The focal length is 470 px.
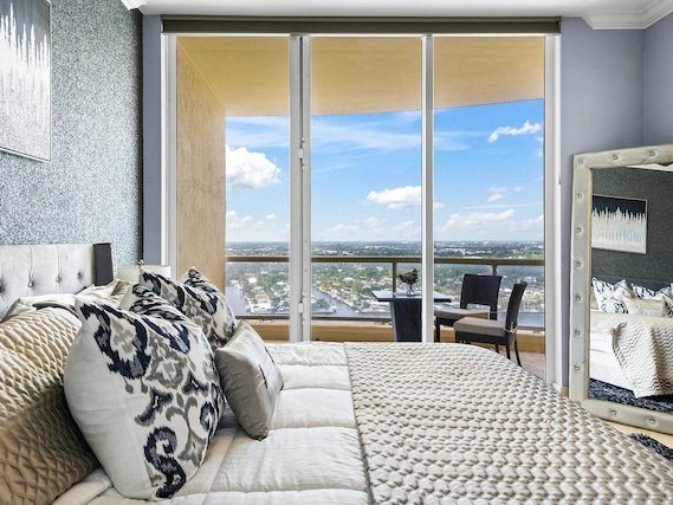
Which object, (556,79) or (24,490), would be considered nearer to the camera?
(24,490)

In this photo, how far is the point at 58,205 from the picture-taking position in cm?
215

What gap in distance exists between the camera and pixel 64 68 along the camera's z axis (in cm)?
221

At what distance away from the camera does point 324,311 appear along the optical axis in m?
3.57

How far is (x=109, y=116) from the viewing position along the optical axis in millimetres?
2790

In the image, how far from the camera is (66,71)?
2.24m

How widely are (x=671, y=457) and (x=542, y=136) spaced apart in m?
2.26

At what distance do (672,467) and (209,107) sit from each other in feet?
11.2

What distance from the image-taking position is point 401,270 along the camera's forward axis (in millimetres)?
3575

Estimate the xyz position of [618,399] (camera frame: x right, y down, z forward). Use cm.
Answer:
(189, 98, 316)

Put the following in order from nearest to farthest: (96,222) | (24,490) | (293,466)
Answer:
(24,490)
(293,466)
(96,222)

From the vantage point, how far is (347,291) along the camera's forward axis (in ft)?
11.7

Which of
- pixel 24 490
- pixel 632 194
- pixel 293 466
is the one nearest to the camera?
pixel 24 490

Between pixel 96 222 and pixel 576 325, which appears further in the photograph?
pixel 576 325

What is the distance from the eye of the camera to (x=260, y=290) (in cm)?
356

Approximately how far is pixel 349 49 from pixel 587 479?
10.8 ft

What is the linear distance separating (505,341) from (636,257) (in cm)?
102

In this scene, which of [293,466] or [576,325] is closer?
[293,466]

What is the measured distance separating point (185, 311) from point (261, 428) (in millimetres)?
459

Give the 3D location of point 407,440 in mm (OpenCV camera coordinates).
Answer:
(179, 475, 1181)

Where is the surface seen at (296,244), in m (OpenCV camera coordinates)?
(-0.31, -0.06, 3.53)

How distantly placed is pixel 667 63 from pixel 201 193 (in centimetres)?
346

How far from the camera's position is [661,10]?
3269 millimetres
